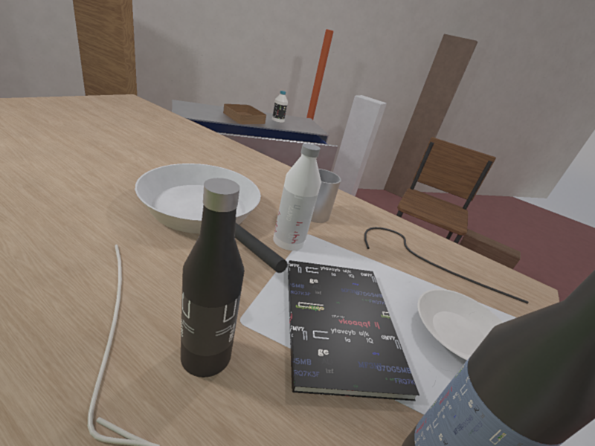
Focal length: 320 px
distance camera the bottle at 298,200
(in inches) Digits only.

21.5

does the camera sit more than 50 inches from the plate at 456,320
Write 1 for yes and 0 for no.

0

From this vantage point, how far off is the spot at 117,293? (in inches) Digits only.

17.1

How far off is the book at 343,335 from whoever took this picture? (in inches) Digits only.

17.3

